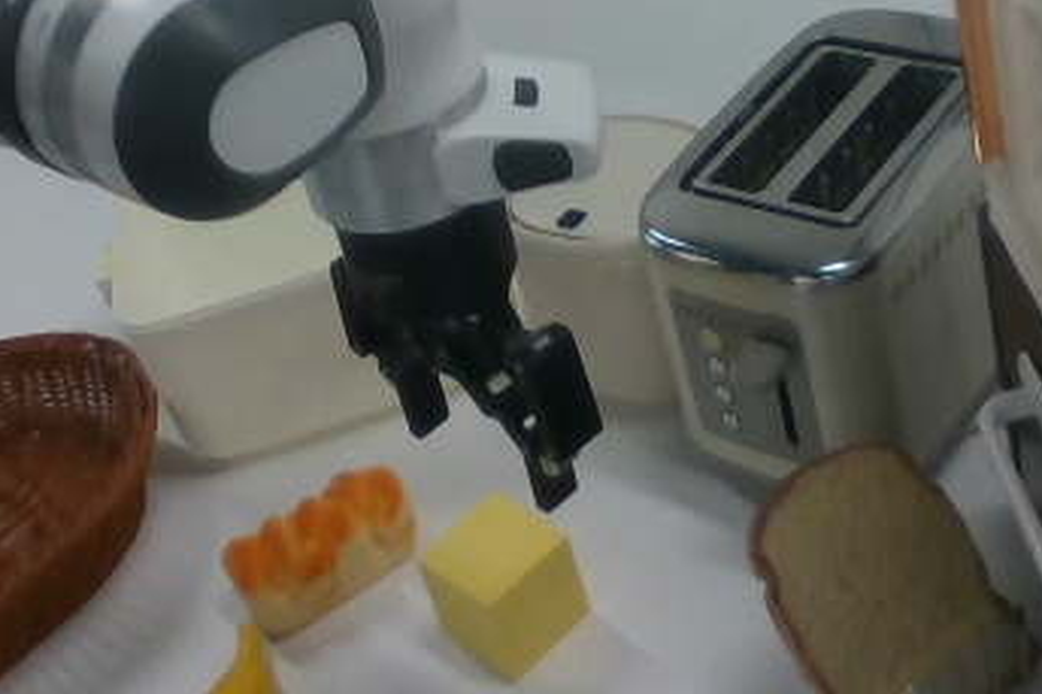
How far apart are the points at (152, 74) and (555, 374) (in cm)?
24.0
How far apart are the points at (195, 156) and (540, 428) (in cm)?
22.8
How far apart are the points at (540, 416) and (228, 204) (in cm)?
19.2
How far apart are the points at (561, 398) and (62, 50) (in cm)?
26.6
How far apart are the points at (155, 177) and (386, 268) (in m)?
0.150
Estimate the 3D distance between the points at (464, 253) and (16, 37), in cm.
20.7
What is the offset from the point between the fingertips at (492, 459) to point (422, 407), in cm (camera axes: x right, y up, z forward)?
-3.5, 2.1, 2.0
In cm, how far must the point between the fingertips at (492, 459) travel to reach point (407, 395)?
5.2
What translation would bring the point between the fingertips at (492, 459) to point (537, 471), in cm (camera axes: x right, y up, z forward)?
2.3, 0.4, -5.2
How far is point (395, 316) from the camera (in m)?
0.788
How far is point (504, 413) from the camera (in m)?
0.811
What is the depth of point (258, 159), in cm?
65.9
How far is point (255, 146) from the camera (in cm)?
65.7
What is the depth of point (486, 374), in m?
0.814
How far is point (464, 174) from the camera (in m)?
0.745
